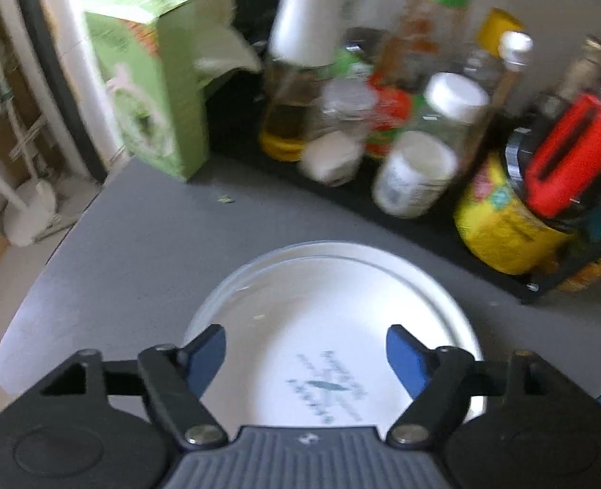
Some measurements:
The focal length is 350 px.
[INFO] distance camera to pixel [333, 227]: 0.325 m.
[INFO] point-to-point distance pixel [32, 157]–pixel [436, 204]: 1.422 m.
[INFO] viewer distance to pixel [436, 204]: 0.332 m.
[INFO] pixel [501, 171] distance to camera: 0.246 m.
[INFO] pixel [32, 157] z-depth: 1.058 m.
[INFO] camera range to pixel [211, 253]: 0.299 m.
